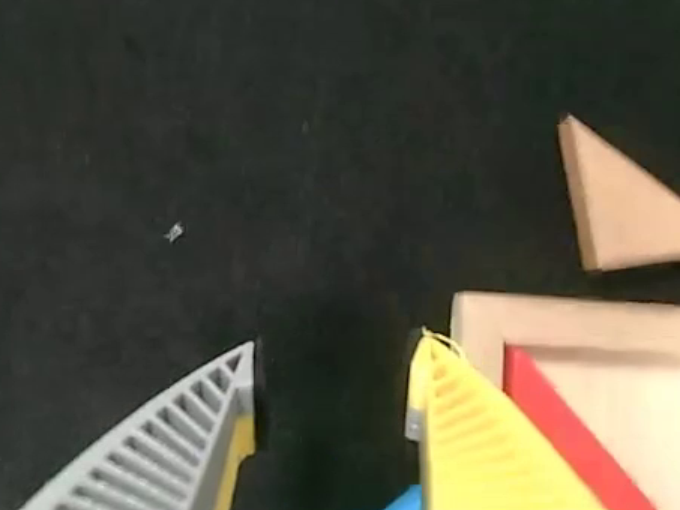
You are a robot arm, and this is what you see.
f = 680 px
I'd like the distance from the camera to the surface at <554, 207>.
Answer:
Approximately 167 mm.
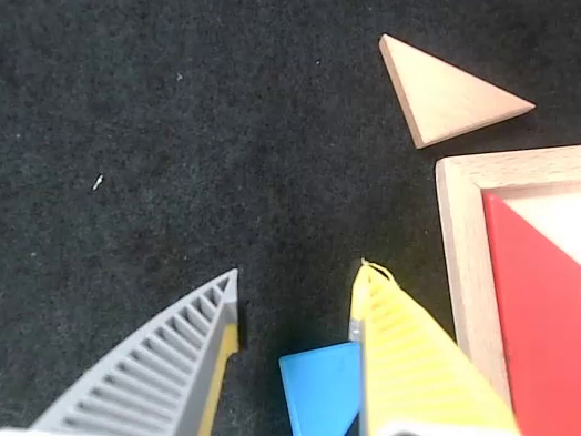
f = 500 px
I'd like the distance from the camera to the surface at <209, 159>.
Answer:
Approximately 150 mm.
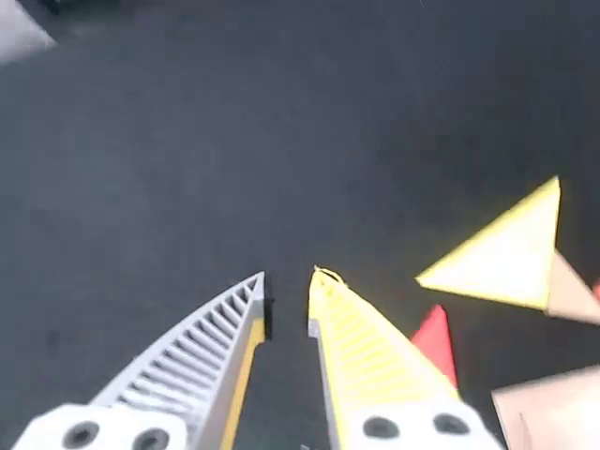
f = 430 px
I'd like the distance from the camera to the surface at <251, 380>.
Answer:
Approximately 260 mm.
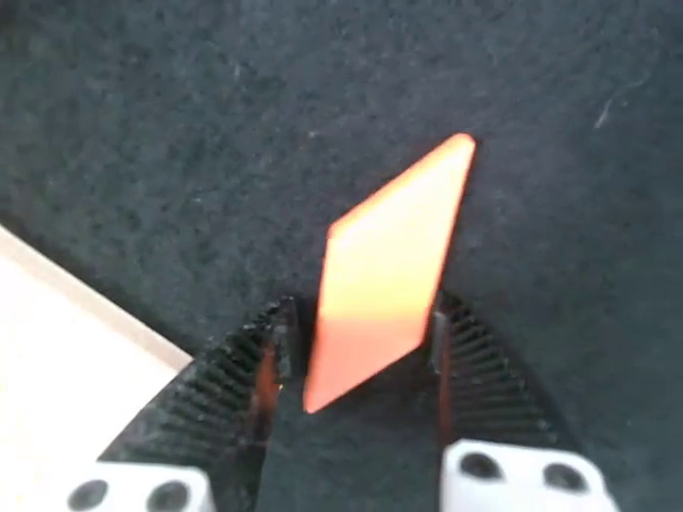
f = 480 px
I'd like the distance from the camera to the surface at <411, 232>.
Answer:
Approximately 110 mm.
